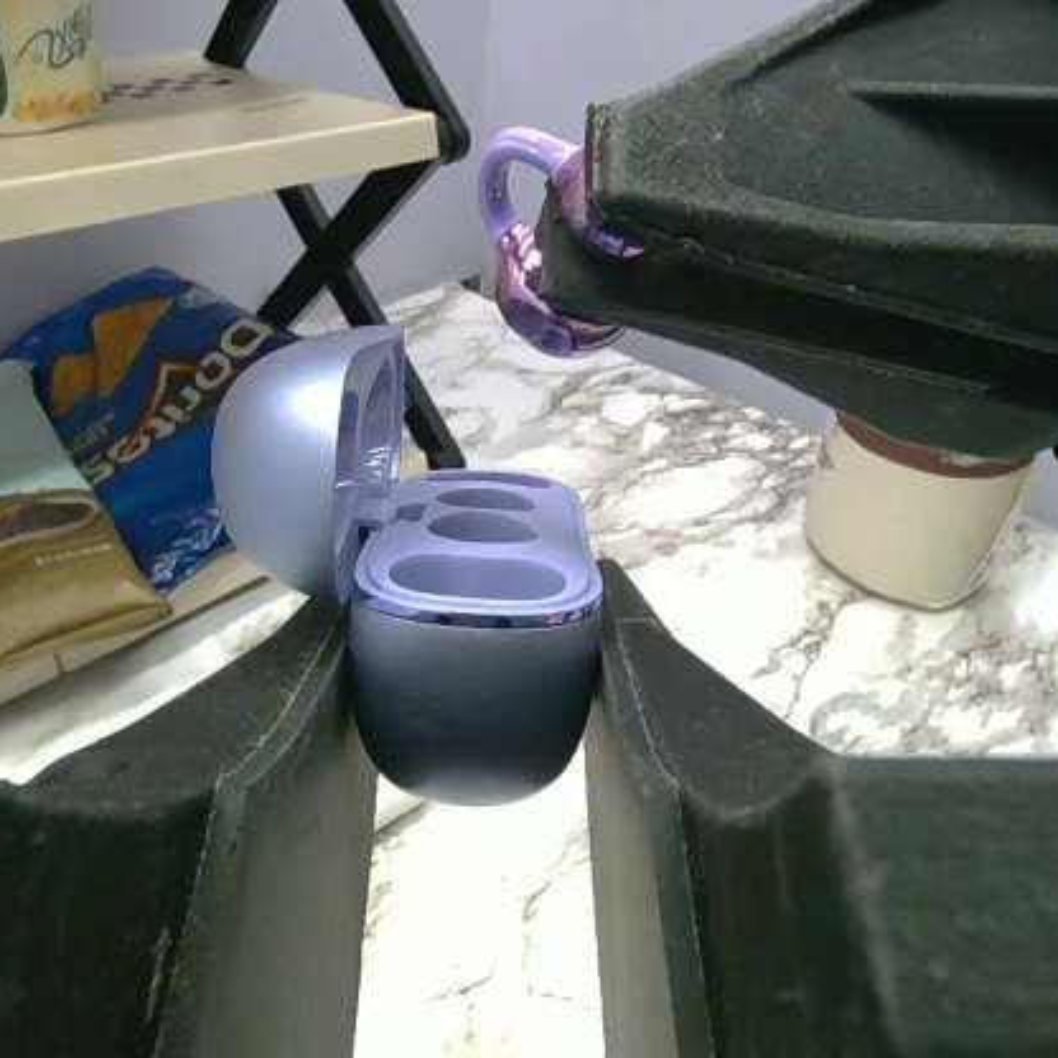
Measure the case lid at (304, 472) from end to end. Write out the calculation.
Physical span ≈ 2.8 cm
Endpoints: (297, 588), (314, 339)
Apparent span = √((314 - 297)² + (588 - 339)²) = 250 px
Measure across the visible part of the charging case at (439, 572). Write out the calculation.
Physical span ≈ 5.6 cm
Endpoints: (294, 344), (563, 767)
Apparent span = √((563 - 294)² + (767 - 344)²) = 501 px
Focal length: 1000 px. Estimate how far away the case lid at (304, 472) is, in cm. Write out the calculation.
Distance from the camera = focal length × physical span / apparent span = 1000 × 2.8 / 250 = 11.2 cm
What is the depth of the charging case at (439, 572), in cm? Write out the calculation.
Distance from the camera = focal length × physical span / apparent span = 1000 × 5.6 / 501 = 11.2 cm
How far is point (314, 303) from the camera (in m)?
0.657
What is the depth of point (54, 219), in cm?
38.8
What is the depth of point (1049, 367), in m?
0.131
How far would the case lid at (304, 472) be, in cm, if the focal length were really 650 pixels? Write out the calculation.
Distance from the camera = focal length × physical span / apparent span = 650 × 2.8 / 250 = 7.3 cm
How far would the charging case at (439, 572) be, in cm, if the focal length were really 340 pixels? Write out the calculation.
Distance from the camera = focal length × physical span / apparent span = 340 × 5.6 / 501 = 3.8 cm
